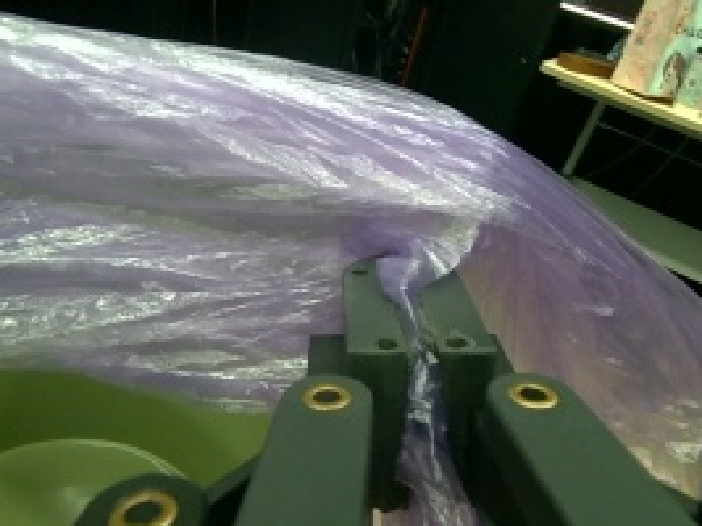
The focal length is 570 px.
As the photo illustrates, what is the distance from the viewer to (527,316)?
136 mm

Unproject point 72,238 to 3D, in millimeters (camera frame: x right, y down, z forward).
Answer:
(-60, -5, 122)

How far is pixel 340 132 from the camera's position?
137 millimetres

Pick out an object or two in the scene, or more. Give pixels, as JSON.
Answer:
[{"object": "film", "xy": [408, 269]}]

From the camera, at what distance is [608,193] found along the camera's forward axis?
184.3 cm

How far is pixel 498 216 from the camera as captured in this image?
12.6 centimetres

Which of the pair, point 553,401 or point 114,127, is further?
point 114,127

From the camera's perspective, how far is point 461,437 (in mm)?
79

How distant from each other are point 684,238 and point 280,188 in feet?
6.423

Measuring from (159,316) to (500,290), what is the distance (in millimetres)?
76

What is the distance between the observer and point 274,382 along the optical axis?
4.32 inches

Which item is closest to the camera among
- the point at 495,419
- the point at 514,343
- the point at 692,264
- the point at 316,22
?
the point at 495,419

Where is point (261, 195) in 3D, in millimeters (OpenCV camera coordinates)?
(-19, -15, 124)

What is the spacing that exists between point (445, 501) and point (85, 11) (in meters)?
1.558

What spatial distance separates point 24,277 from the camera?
11.7 cm

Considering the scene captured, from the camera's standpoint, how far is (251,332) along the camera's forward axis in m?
0.114

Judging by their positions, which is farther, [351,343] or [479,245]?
[479,245]

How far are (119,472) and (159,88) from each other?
24.9 cm
